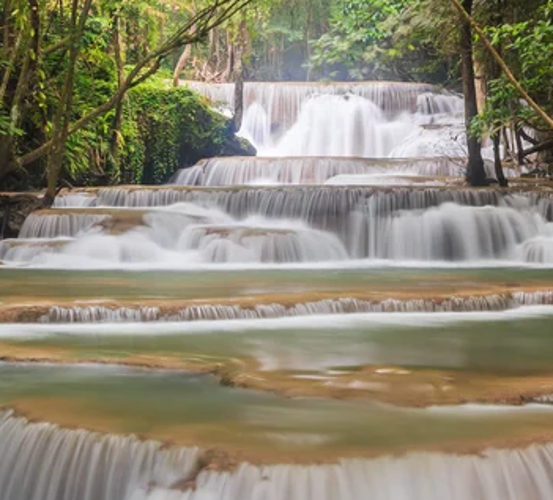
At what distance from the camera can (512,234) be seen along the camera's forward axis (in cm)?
1327

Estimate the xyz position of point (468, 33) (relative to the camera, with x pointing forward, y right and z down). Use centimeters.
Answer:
(1399, 290, -324)

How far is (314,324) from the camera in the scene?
769 centimetres

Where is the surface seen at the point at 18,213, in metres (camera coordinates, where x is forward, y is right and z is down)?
(14.22, -3.87, -0.53)

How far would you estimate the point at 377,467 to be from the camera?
383 centimetres

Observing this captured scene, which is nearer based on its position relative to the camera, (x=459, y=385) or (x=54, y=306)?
(x=459, y=385)

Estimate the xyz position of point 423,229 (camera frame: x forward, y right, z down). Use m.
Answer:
(13.48, 2.15, -0.30)

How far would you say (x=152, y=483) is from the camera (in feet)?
13.0

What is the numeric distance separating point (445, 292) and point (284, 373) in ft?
11.6

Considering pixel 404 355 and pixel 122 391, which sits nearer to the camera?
pixel 122 391

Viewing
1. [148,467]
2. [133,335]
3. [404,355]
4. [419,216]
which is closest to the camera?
[148,467]

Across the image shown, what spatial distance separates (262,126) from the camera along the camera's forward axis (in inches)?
1066

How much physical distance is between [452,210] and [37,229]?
6.01m

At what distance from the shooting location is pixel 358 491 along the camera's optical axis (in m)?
3.78

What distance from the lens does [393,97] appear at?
25575 millimetres

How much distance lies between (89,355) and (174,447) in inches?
87.2

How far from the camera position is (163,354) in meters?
6.35

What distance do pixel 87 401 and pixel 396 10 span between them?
12068 mm

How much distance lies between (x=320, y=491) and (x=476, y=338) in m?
3.47

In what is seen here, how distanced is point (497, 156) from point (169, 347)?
31.0ft

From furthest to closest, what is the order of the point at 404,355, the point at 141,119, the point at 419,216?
1. the point at 141,119
2. the point at 419,216
3. the point at 404,355

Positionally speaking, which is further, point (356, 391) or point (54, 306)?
point (54, 306)

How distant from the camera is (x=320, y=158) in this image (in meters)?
19.4
